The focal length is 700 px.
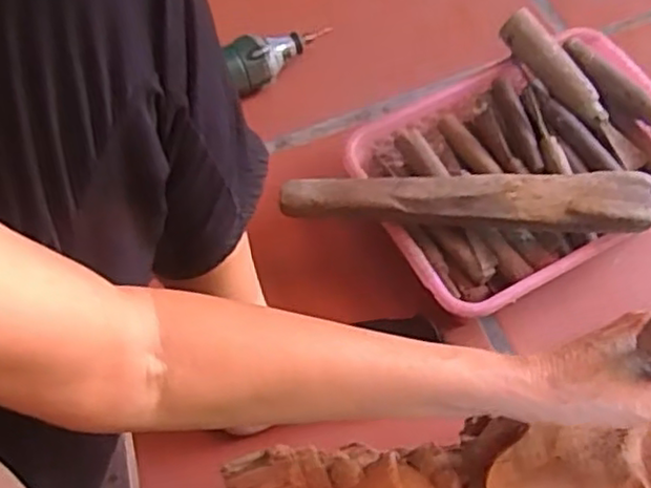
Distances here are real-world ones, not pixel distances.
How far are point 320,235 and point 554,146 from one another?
0.252 meters

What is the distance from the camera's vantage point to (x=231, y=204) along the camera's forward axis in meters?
0.458

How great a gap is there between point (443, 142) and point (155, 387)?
0.477 metres

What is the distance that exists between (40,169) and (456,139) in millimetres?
485

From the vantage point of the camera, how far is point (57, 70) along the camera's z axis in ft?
1.137

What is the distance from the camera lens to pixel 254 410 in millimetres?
388

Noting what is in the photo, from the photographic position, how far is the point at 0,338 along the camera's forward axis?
28.0cm

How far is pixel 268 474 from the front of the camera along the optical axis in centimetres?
45.3

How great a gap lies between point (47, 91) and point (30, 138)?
2.3 centimetres

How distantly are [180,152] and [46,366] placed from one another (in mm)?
140

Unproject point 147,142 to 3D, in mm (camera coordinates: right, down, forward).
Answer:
(-85, -46, 366)

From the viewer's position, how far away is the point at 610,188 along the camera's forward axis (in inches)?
24.78

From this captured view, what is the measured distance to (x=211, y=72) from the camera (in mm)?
390

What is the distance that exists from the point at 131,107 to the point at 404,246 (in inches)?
13.75

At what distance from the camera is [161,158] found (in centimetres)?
37.7

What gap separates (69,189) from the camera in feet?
1.194

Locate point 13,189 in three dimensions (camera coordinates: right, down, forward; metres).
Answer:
(-0.147, -0.022, 0.358)

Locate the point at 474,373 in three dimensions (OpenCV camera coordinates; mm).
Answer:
(86, 75, 387)
